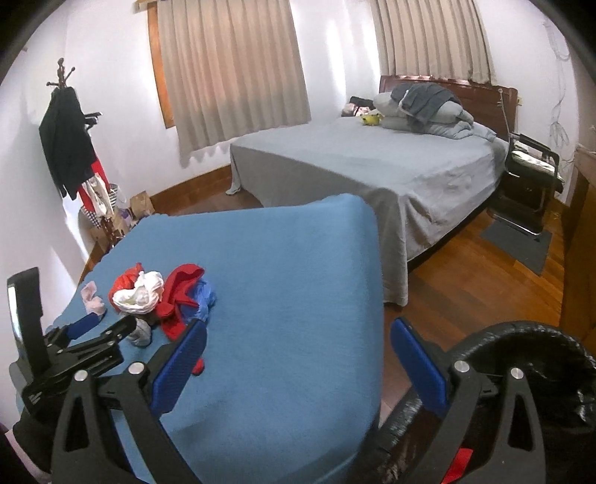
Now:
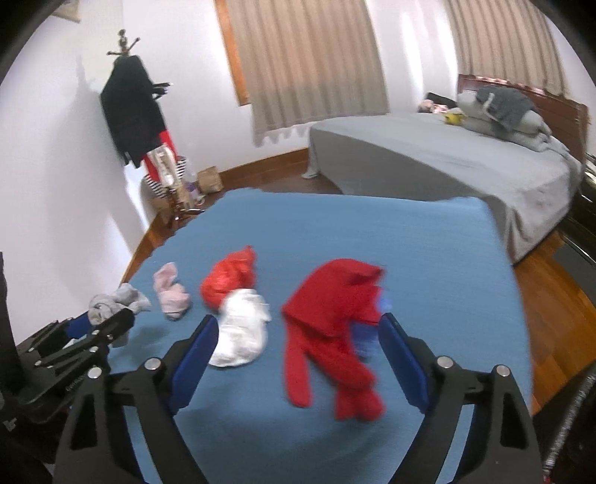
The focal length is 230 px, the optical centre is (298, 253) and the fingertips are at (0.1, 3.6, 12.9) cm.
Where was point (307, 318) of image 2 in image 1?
[161, 309]
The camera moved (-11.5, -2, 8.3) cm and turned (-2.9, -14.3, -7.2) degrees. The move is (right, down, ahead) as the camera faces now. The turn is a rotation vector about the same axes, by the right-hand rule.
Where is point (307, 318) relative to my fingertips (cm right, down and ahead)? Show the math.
In image 1: (161, 309)
Lens distortion: too large to triangulate
Depth ≈ 18.4 cm
Right of the camera ≈ 0.7 cm
Down from the camera ≈ 5.4 cm
Offset = (right, down, depth) − fingertips = (0.7, 5.4, 18.4) − (0.1, 3.6, 12.9) = (0.6, 1.8, 5.5) cm
Would closing now pinch that exact spot? no
